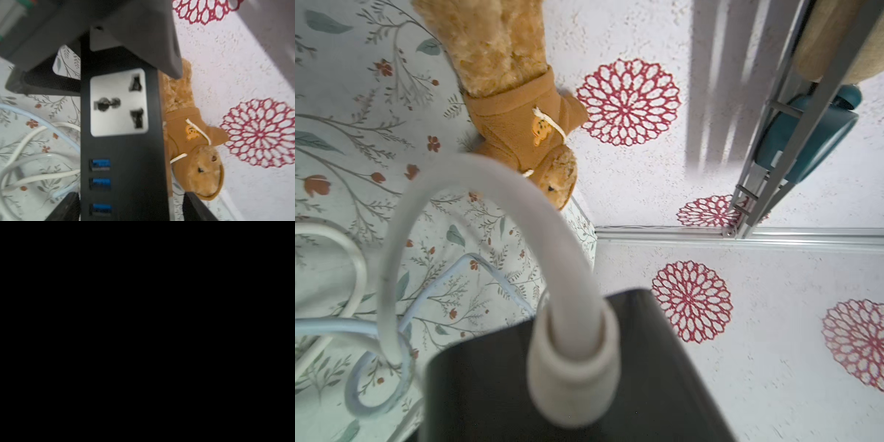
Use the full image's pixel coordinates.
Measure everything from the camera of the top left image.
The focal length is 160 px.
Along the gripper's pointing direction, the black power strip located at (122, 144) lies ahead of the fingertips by 1 cm.
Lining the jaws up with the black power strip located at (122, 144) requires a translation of 1 cm left and 3 cm up.
